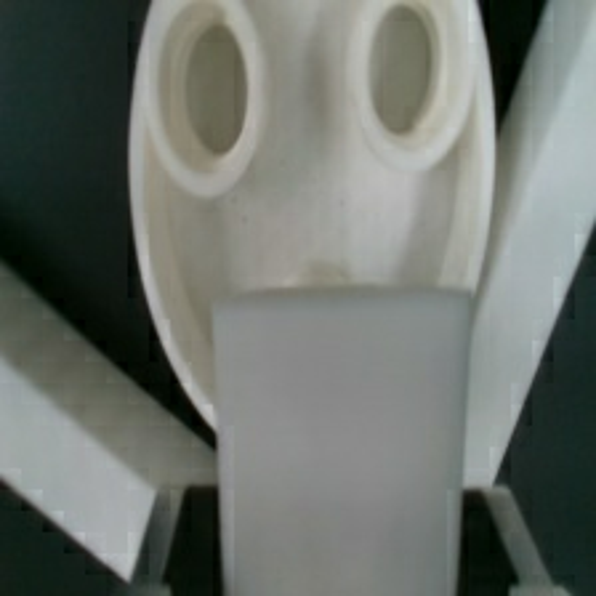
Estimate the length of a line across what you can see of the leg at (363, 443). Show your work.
Physical size ~ 3.9 cm
Edge pixels: (219, 443), (461, 443)
Size in the image = 461 - 219 = 242 px
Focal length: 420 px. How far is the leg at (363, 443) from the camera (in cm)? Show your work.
Depth = focal length * physical size / size in the image = 420 * 3.9 / 242 = 6.8 cm
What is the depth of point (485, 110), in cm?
11.6
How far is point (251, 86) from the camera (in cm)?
11.9
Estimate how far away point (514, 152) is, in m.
0.125
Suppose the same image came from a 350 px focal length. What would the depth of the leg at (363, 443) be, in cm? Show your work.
Depth = focal length * physical size / size in the image = 350 * 3.9 / 242 = 5.6 cm
